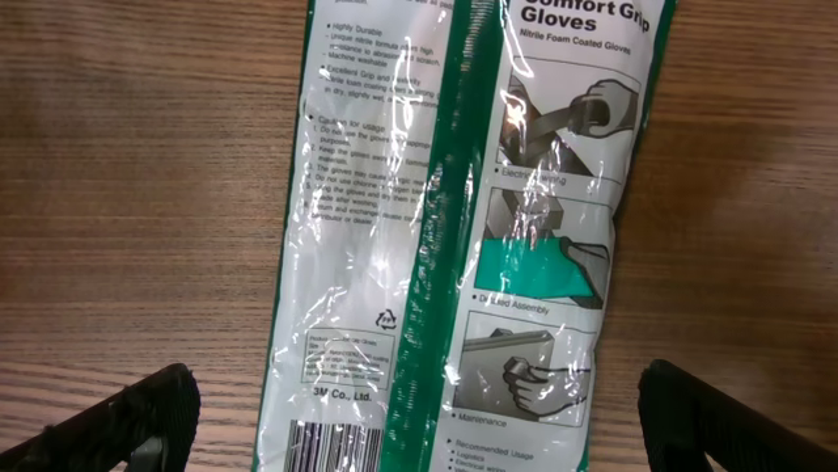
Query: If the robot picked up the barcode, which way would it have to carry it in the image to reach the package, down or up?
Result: up
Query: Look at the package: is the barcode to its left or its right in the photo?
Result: left
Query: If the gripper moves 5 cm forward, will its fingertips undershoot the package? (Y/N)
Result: Y
